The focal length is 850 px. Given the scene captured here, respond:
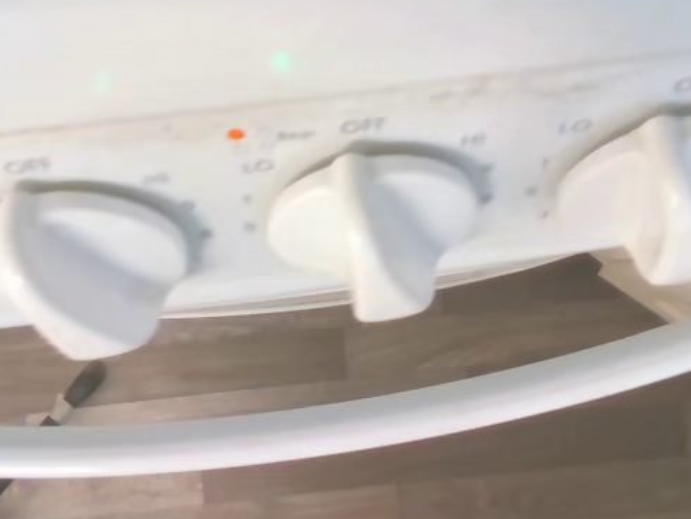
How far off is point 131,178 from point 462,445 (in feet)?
3.105

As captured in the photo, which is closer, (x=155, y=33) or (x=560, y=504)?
(x=155, y=33)

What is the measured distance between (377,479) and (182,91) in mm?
969

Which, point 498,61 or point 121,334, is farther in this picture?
point 121,334

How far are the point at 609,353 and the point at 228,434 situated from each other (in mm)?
134

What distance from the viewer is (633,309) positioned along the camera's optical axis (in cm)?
109.0

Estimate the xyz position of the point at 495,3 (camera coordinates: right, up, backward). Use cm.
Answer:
(2.6, 4.5, -15.0)

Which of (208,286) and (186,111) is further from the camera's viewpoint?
(208,286)

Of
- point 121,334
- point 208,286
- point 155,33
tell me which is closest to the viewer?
point 155,33

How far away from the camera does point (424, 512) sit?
1.077 metres

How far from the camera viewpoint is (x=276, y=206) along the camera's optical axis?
193 mm

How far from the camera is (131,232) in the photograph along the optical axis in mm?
191

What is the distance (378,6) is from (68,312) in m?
0.094

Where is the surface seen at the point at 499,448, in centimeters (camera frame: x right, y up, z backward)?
(19.3, -23.7, -107.8)

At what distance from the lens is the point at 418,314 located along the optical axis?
108.8 centimetres

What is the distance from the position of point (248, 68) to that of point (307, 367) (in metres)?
0.946

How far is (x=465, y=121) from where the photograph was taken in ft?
0.591

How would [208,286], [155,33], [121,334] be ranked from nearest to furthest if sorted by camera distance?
[155,33]
[121,334]
[208,286]

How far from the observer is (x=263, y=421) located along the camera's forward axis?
0.297 metres

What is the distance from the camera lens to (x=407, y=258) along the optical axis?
19.3 cm

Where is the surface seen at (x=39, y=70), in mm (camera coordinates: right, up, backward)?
(-55, 34, -152)

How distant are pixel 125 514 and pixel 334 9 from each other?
1.033 meters

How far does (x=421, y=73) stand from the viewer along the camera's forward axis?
0.162 m
